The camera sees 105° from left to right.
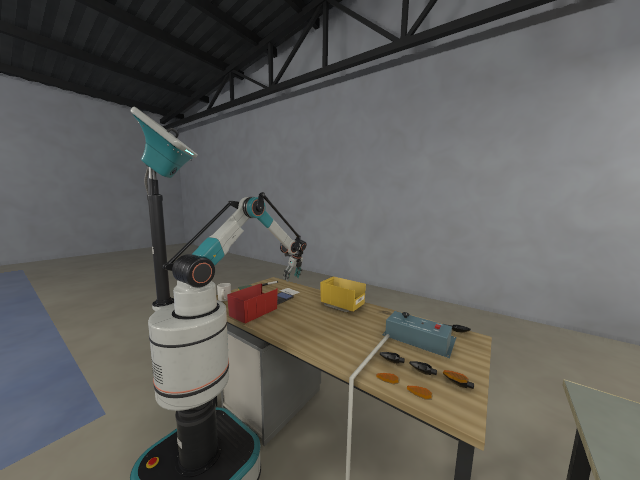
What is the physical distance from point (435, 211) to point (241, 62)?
4.533 m

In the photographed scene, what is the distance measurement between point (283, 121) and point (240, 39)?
1525mm

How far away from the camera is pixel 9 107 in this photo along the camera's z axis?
15.921ft

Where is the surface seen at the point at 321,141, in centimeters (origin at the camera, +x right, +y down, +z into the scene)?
(2.7, -176.2, 437.1)

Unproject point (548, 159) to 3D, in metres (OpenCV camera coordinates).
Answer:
(2.499, -0.880, 2.673)

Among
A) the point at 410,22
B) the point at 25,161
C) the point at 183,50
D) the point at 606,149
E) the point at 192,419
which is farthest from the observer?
the point at 25,161

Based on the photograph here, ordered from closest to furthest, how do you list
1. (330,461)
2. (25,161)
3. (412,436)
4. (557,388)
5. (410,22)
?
(330,461), (412,436), (557,388), (410,22), (25,161)

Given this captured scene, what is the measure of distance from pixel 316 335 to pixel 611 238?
10.741ft

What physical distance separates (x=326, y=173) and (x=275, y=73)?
2.351 metres

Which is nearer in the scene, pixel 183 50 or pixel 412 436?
pixel 412 436

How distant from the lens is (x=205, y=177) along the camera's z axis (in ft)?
22.064

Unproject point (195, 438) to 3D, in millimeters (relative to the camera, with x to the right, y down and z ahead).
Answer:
(-533, 850, 1047)

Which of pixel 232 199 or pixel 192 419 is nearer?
pixel 192 419

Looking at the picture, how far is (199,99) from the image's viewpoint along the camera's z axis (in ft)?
19.758

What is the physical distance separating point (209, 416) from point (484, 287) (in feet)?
10.997

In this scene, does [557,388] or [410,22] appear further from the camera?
[410,22]

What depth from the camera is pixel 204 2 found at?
3.569 m

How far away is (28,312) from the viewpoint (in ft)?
9.699

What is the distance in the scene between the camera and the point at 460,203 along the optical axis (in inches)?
126.51

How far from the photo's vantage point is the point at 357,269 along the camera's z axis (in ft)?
13.920

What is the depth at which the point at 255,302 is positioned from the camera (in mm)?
1292

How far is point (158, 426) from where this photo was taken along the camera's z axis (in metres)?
1.498

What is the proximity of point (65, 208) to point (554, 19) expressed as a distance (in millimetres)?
8973
